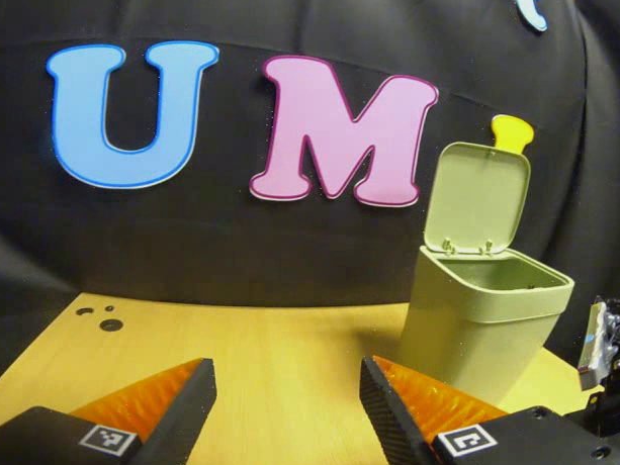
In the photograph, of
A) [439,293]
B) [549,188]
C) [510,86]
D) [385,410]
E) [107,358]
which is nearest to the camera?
[385,410]

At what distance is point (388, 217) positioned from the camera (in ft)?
2.195

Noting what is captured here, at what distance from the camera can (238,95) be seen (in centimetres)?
50.7

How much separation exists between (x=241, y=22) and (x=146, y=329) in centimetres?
70.7

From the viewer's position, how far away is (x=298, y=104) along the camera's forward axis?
533 millimetres

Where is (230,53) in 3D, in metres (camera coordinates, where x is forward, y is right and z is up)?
(0.472, -0.134, 0.354)

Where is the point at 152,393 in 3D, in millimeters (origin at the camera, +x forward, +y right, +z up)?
(102, -60, -73)

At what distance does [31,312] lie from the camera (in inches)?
22.69

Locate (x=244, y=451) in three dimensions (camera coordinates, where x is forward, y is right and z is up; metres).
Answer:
(0.338, -0.080, -0.338)

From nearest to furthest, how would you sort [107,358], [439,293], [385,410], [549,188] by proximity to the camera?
[385,410]
[439,293]
[107,358]
[549,188]

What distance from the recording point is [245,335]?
63.4cm

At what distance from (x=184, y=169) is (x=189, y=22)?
0.313 m

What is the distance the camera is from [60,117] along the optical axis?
43.1 cm

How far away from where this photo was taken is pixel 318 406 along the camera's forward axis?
0.450 m

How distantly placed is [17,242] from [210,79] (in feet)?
1.890

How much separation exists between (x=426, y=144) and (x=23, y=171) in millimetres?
823

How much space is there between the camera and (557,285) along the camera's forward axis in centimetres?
38.1

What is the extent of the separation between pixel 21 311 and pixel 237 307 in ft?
1.911

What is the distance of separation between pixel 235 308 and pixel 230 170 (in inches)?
14.86

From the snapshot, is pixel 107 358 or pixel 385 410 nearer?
pixel 385 410

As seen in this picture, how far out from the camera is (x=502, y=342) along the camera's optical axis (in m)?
0.345

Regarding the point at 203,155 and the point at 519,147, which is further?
the point at 519,147

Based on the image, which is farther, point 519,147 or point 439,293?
point 519,147
